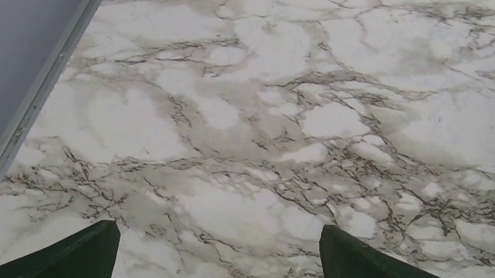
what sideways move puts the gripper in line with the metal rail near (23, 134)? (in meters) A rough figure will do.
Roughly 0.18 meters to the left for the metal rail near (23, 134).

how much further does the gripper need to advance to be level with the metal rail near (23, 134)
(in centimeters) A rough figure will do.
Around 16 centimeters to go.

